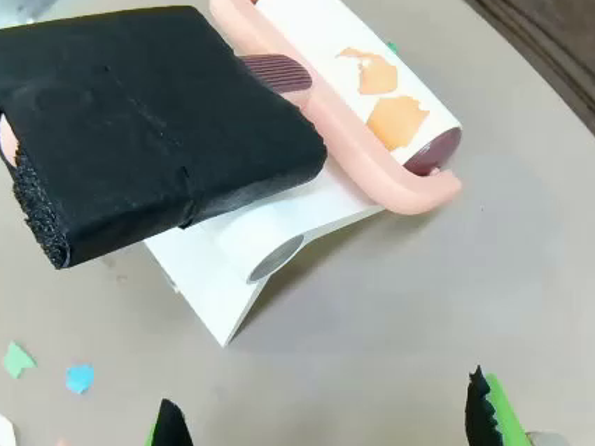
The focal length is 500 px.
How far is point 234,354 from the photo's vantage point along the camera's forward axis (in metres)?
0.240

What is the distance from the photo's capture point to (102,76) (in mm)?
125

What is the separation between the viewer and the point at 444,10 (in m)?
0.261

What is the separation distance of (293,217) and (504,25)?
18.7 centimetres

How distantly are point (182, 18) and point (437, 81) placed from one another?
0.479 ft

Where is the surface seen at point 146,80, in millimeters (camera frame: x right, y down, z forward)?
(-41, -40, 132)

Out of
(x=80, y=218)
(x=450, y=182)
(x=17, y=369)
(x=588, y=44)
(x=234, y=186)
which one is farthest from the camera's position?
(x=17, y=369)

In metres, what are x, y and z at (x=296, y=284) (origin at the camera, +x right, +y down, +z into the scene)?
(-0.001, 0.030, 0.242)

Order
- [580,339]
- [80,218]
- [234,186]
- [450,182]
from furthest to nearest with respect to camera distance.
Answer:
1. [580,339]
2. [450,182]
3. [234,186]
4. [80,218]

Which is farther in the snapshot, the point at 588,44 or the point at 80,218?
the point at 588,44

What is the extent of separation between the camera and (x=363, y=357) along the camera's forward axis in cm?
23.0

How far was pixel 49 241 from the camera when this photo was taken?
0.329 feet

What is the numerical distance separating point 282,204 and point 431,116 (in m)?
0.075

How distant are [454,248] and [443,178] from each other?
58 millimetres

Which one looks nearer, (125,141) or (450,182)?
(125,141)

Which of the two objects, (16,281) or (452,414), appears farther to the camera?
(16,281)

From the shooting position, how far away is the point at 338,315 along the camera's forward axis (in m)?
0.236

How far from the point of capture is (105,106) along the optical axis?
11.9cm

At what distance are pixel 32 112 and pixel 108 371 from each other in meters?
0.179

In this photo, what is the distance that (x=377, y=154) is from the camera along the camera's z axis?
176 mm

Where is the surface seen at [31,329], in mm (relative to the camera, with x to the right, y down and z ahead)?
(-154, 58, 260)

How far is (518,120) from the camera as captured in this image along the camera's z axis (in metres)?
0.242
